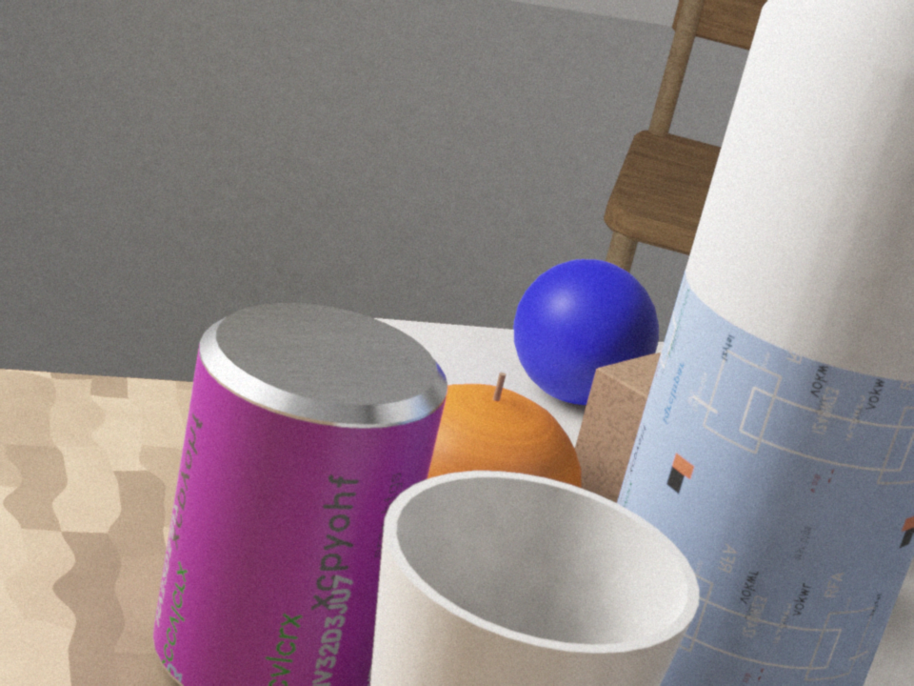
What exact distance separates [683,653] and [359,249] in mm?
2379

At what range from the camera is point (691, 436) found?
435 mm

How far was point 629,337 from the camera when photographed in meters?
0.689

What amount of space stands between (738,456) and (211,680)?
0.557 ft

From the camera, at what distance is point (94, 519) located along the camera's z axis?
553mm

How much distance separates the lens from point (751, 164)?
41.1cm

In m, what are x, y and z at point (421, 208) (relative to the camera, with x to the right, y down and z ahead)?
(-0.070, -0.265, 3.076)

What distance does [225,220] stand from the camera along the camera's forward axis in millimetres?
2789

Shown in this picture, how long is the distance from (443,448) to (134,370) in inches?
67.92

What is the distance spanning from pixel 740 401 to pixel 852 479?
36 millimetres

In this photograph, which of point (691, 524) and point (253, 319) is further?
point (253, 319)

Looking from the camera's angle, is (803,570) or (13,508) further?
(13,508)

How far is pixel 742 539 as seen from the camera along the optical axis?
43.1 centimetres

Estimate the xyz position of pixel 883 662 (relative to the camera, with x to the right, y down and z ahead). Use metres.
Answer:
(0.157, 0.118, 0.577)

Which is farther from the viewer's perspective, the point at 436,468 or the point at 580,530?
the point at 436,468

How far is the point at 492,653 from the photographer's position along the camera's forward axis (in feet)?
1.180

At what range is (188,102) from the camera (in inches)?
133.07

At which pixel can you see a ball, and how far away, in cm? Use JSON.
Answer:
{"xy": [582, 326], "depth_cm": 68.5}
